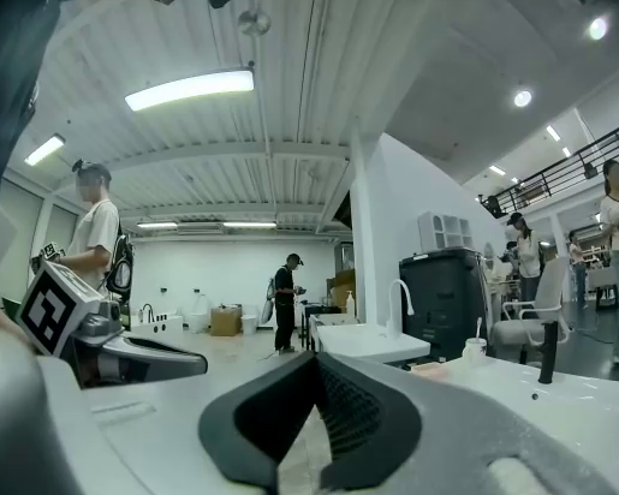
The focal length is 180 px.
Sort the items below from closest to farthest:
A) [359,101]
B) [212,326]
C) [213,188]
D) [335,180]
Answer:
1. [359,101]
2. [335,180]
3. [213,188]
4. [212,326]

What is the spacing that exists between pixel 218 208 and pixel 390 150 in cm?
335.2

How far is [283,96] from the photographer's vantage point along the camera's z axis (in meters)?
1.477

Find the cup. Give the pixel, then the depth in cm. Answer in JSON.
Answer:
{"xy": [474, 349], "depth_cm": 42.1}

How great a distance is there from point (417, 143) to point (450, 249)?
5655 mm

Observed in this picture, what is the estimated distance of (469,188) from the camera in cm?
520.1

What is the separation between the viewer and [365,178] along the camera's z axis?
157.3 cm

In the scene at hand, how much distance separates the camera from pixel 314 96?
1484 mm

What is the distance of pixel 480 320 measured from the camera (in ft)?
1.636

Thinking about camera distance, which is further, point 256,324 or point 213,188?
point 256,324

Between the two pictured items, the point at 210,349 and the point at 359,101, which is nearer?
the point at 359,101

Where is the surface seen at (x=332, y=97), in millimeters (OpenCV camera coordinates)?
(202, -1440, 1495)

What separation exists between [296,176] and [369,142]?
4.469ft

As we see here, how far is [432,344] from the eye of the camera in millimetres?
1029

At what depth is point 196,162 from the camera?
7.403 ft

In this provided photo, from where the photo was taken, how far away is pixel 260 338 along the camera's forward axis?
374.2 centimetres

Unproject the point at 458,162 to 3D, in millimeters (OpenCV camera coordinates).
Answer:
(5098, -3068, 4980)

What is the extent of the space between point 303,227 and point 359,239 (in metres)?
2.369
